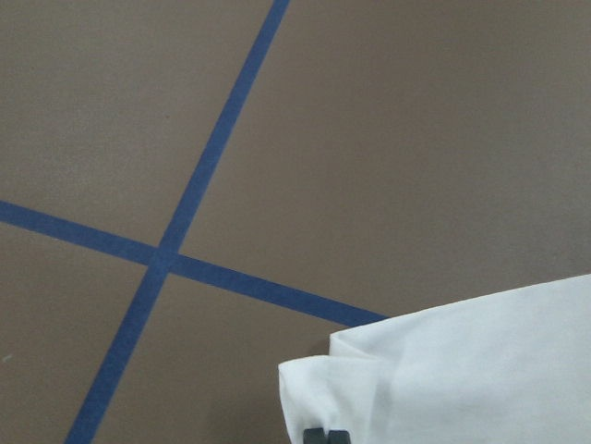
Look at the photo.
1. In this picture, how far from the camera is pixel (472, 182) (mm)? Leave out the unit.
239
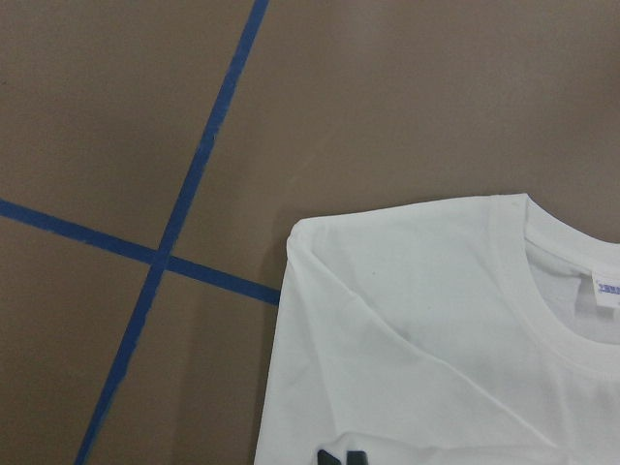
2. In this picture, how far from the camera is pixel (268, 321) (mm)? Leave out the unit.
299
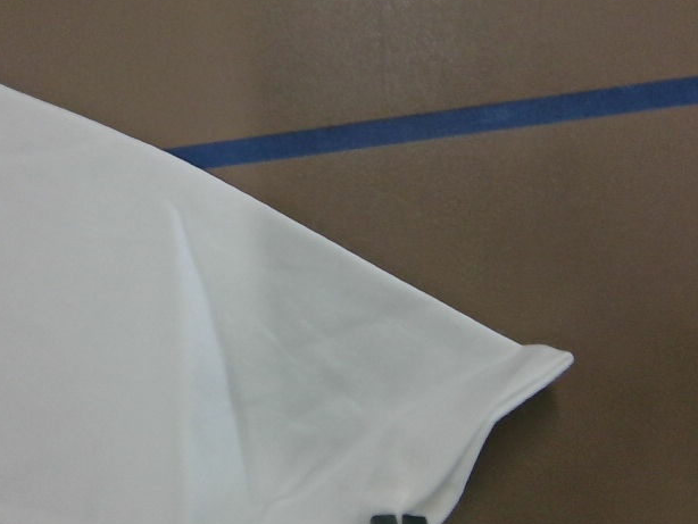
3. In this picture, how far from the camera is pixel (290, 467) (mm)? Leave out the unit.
188
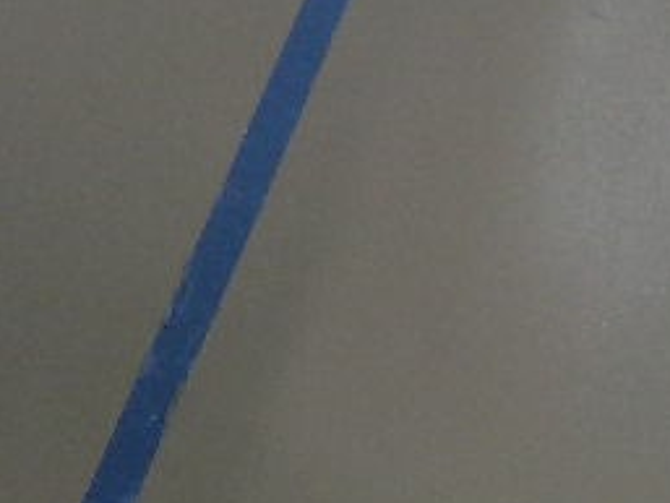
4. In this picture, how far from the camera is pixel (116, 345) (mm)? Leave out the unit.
264
